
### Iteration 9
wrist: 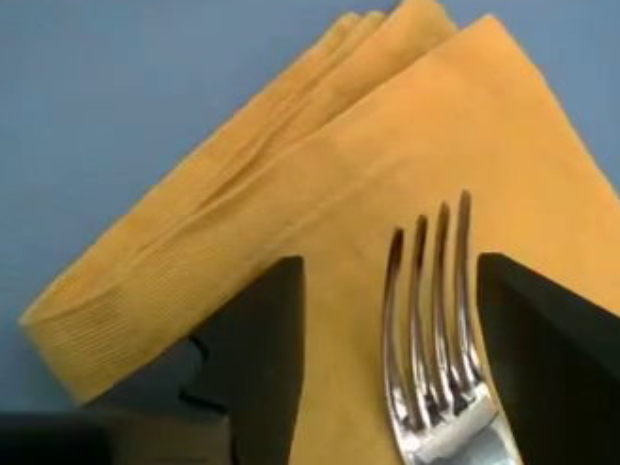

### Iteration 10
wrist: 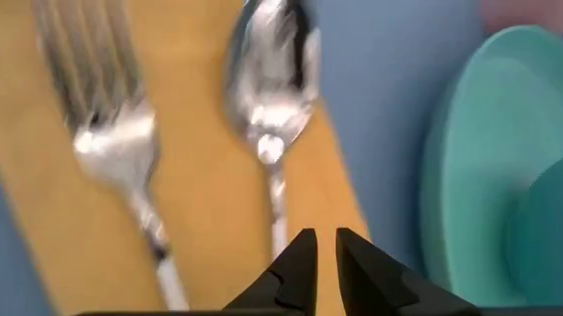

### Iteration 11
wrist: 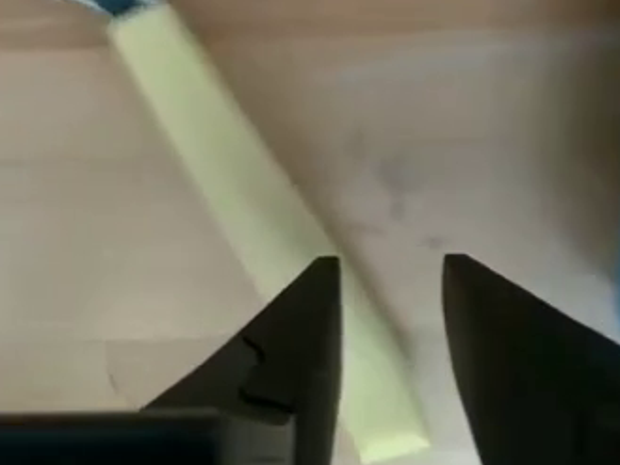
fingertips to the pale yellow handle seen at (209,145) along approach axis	1 centimeter.
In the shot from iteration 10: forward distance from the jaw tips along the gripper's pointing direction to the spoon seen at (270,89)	5 centimeters.
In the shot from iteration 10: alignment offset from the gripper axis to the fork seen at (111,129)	Left by 7 centimeters, up by 3 centimeters.
